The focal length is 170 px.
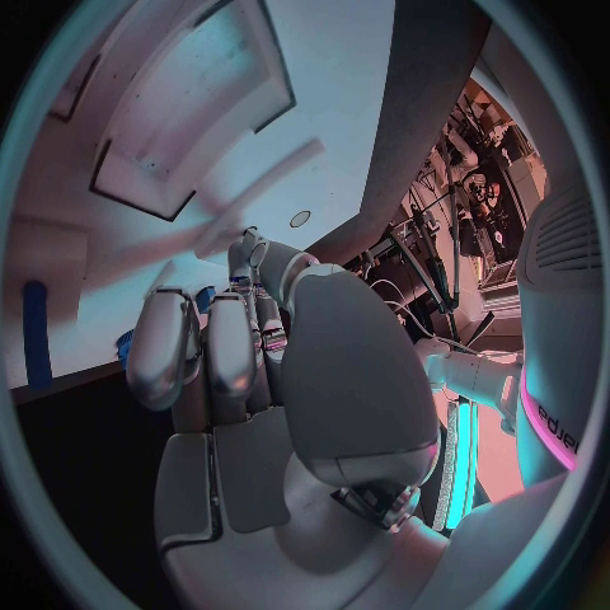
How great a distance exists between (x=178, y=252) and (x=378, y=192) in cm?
25.0

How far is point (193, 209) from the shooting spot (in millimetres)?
86

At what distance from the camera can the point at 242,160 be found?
78 millimetres

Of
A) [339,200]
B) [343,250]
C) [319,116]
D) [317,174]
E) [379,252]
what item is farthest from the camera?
[379,252]

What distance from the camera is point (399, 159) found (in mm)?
156

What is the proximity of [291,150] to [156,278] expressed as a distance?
130 millimetres

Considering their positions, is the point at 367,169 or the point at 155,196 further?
the point at 367,169

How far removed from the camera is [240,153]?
2.87 inches

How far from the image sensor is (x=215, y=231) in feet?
0.369

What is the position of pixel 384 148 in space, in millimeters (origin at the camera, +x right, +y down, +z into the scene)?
(82, -122, 127)

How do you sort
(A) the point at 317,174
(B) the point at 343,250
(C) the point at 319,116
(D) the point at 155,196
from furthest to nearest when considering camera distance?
1. (B) the point at 343,250
2. (A) the point at 317,174
3. (C) the point at 319,116
4. (D) the point at 155,196

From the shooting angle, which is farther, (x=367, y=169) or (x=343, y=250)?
(x=343, y=250)

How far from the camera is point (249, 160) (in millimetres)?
80

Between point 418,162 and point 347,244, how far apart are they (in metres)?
0.224

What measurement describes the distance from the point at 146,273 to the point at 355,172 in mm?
196

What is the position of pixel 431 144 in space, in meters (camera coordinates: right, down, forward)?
(0.170, -0.167, 0.144)

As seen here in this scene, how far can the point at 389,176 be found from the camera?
183 mm

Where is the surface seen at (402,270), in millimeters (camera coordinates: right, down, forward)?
(915, -250, 1365)

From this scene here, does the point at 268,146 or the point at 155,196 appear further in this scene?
the point at 268,146

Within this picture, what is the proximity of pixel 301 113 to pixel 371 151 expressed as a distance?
9.0 centimetres

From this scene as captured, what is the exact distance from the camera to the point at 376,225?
0.378 m

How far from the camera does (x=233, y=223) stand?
11.5 centimetres

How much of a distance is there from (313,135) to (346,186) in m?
0.084
